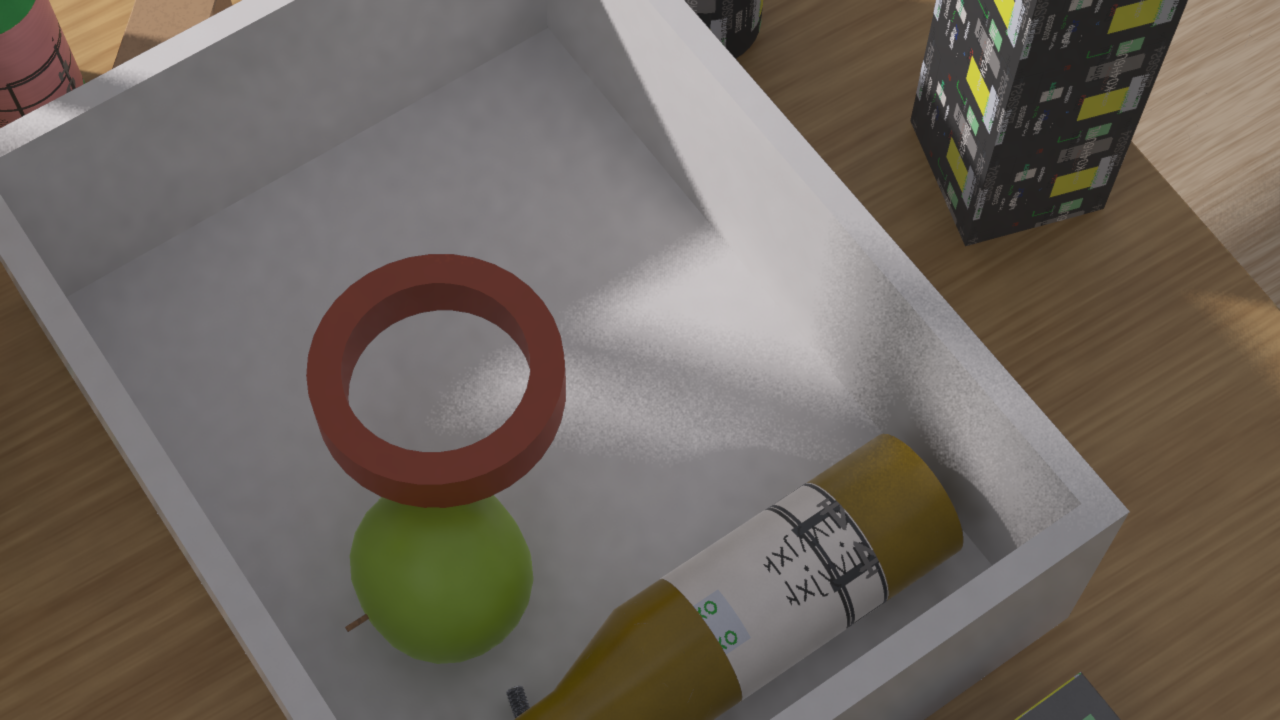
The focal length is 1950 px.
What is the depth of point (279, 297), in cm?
91.3
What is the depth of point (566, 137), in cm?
95.3
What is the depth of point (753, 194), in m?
0.86
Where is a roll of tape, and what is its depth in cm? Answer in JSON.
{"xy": [411, 297], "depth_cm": 80.9}
